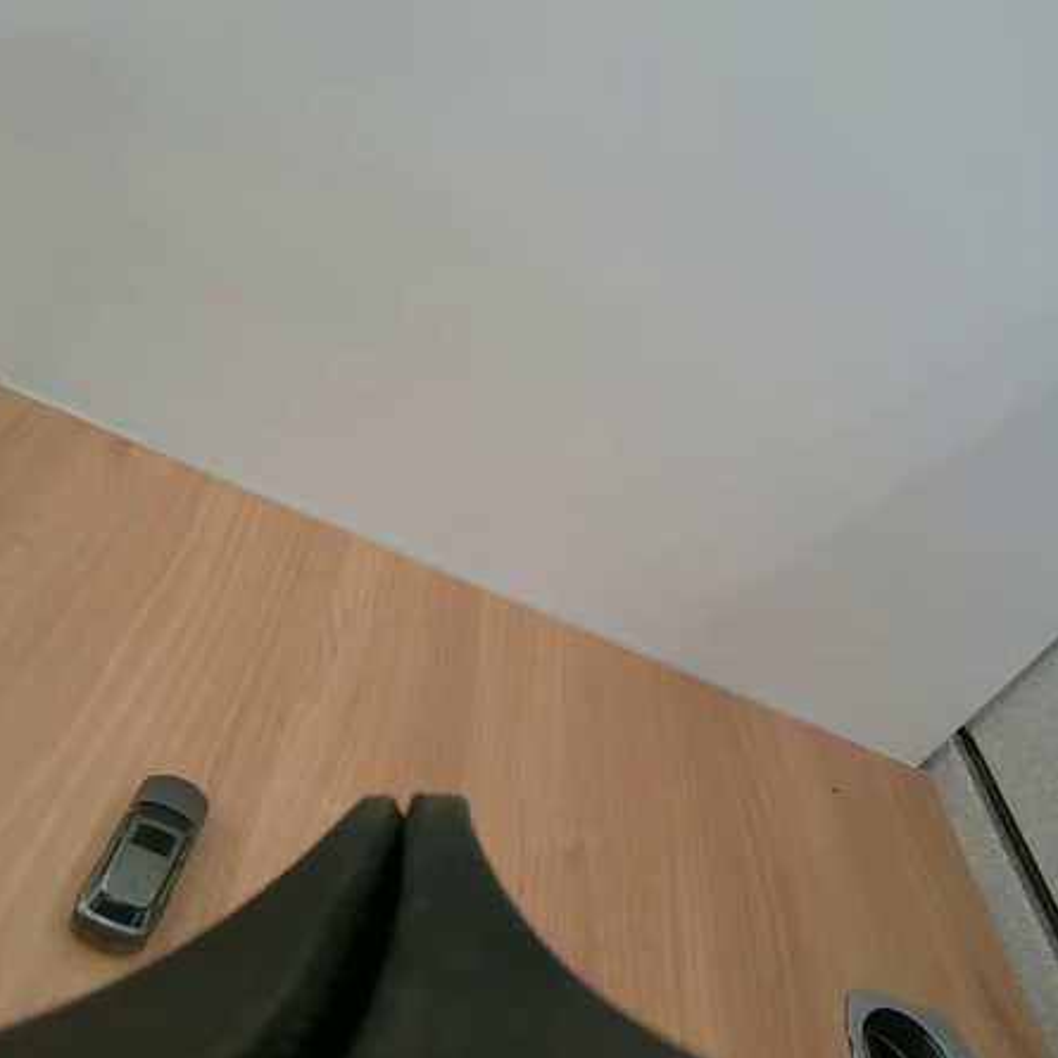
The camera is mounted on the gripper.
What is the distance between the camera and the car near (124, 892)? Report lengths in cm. 29.3cm
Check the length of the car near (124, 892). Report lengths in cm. 6.3cm
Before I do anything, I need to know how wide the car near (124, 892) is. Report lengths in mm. 24mm
